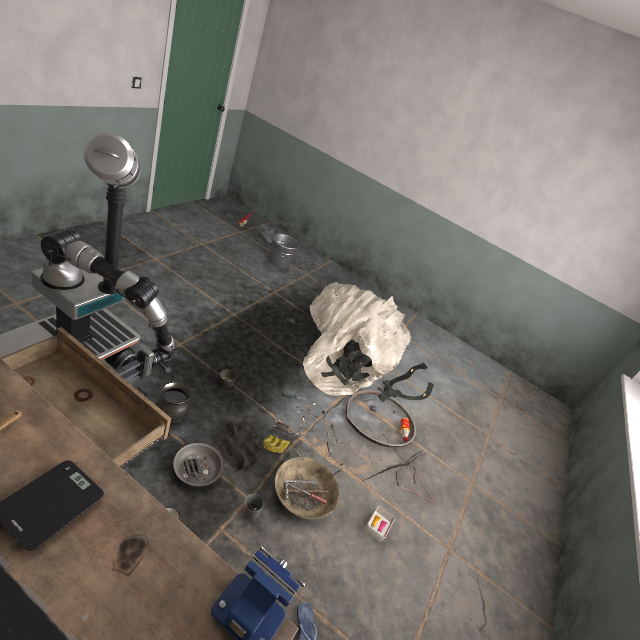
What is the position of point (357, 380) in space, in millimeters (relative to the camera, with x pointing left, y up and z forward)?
(-292, -472, 3437)

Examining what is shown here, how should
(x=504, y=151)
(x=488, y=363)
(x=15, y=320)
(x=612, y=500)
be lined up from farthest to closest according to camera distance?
1. (x=488, y=363)
2. (x=504, y=151)
3. (x=15, y=320)
4. (x=612, y=500)

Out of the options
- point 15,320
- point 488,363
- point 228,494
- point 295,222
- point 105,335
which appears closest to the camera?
point 105,335

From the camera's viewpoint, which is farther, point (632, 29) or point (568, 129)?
point (568, 129)

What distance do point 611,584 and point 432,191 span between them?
10.429 feet

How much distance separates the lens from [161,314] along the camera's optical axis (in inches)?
69.37

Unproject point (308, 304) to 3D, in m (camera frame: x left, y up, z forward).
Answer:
(0.106, 0.143, 4.061)

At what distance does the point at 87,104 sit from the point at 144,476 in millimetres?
2746

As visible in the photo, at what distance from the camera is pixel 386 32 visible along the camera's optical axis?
3.804 metres

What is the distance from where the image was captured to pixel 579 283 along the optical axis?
3.767 metres

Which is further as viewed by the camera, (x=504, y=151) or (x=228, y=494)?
(x=504, y=151)

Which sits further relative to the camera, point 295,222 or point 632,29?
point 295,222

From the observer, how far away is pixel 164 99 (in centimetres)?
382.5

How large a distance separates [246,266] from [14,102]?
6.788ft

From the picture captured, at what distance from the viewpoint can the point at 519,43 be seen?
11.066 feet

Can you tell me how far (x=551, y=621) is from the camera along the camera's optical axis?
7.919ft

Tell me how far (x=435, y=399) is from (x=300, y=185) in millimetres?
2672

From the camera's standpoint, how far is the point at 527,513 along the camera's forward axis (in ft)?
9.733

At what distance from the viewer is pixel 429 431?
10.737ft

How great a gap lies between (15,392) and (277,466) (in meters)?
1.513

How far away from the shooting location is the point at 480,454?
326.3 cm

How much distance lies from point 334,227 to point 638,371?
3.005 m

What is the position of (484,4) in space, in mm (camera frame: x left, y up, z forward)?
(-1266, 2428, 3393)
